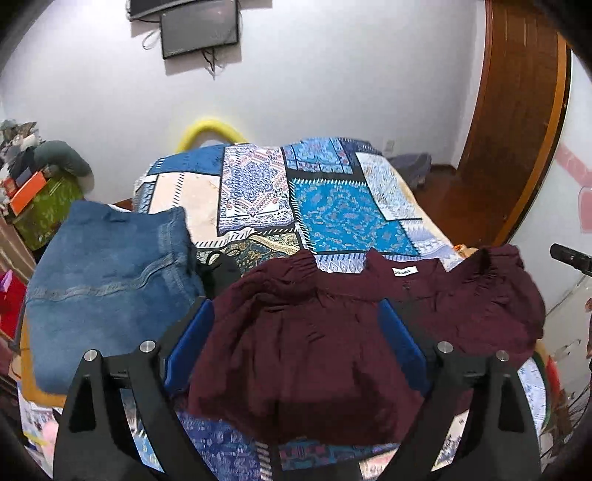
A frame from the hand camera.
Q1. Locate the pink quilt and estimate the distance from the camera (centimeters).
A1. I can't tell, because I don't see any pink quilt.

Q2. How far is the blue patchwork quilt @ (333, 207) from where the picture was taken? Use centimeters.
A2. 52.3 centimeters

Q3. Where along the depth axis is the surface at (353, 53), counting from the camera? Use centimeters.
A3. 97.9 centimeters

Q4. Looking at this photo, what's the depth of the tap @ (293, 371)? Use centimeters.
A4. I don't see a tap.

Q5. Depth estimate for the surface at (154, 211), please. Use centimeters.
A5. 42.7 centimeters

